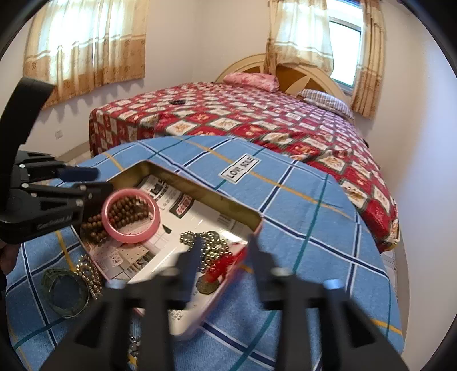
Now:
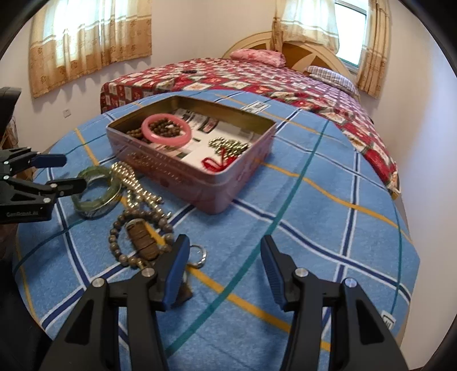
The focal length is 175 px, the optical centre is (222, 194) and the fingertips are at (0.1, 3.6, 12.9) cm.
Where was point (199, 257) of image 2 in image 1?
out of view
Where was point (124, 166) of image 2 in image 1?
[89, 264]
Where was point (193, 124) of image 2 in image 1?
[165, 201]
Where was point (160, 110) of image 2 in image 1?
[128, 175]
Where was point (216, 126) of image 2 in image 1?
[191, 206]
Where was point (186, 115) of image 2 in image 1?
[158, 186]
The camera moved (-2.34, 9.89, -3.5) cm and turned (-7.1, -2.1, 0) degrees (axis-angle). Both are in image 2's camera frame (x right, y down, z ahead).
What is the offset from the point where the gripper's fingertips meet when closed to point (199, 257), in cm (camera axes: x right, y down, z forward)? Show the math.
In image 1: out of view, so can't triangulate
Depth by eye ≈ 13.4 cm
Right of the camera ≈ -1.9 cm
Down from the camera ≈ 5.1 cm
From the fingertips = (right, down, depth) − fingertips = (-1.9, 5.1, 13.4) − (0.1, 3.6, 12.9) = (-2.0, 1.5, 0.5) cm
Between the fingers? maybe
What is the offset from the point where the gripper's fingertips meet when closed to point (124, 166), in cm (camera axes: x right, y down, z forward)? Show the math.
In image 1: (89, 264)
Lens distortion: too large to triangulate
Depth by eye ≈ 19.9 cm
Right of the camera ≈ -12.8 cm
Down from the camera ≈ -3.6 cm
From the fingertips = (right, down, depth) − fingertips = (-12.8, -3.6, 19.9) − (0.1, 3.6, 12.9) = (-12.9, -7.2, 7.0) cm
Between the fingers? no
